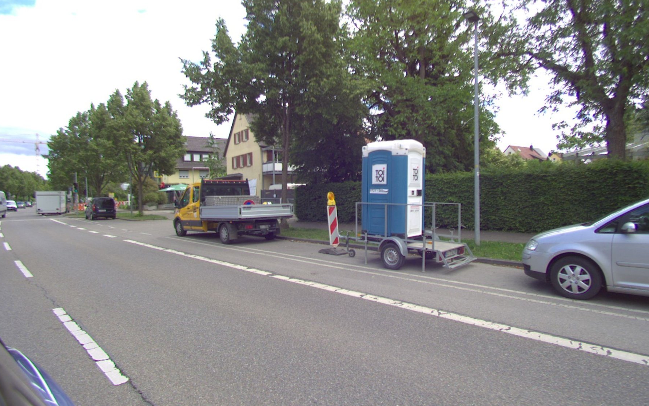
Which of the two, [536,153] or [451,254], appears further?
[536,153]

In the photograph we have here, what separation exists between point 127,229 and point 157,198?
85.8 ft

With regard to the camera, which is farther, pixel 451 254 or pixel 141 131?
pixel 141 131

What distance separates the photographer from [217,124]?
15.4 metres

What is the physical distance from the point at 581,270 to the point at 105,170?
1757 inches

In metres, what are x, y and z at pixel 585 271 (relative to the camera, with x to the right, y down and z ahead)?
(3.70, 0.94, 5.12)

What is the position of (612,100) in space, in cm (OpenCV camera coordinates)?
(1064, -367, 1323)

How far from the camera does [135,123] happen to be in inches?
1046

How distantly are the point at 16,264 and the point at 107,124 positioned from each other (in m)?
19.9

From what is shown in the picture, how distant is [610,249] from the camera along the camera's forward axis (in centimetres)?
492

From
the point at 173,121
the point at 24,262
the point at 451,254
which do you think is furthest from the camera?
the point at 173,121

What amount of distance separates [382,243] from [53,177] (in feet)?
215

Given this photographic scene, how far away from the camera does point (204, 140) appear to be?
66.7 m

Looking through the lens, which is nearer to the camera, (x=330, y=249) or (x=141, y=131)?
(x=330, y=249)

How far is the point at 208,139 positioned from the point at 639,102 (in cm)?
5305

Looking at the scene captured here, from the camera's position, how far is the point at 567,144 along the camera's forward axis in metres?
27.4

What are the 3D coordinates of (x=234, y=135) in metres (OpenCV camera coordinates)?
(-10.48, -7.66, 42.39)

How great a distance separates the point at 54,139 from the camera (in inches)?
1543

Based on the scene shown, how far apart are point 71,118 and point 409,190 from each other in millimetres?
44010

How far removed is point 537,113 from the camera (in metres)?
17.7

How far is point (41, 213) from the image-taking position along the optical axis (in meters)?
40.8

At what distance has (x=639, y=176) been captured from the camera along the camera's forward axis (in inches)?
392

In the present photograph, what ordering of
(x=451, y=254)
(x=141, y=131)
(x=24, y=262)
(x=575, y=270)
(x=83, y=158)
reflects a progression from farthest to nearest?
(x=83, y=158) → (x=141, y=131) → (x=24, y=262) → (x=451, y=254) → (x=575, y=270)
